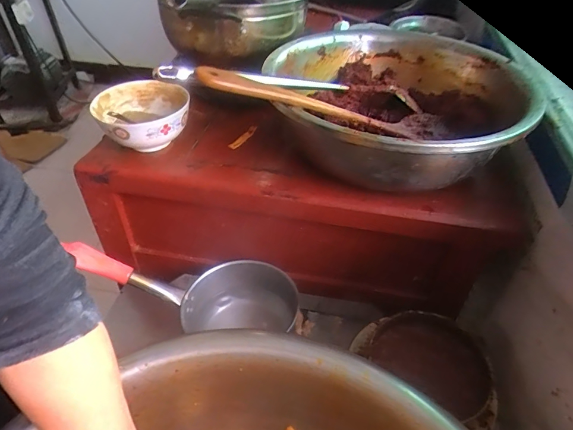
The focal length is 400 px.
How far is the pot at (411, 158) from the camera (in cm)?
54.2
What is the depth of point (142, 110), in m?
0.539
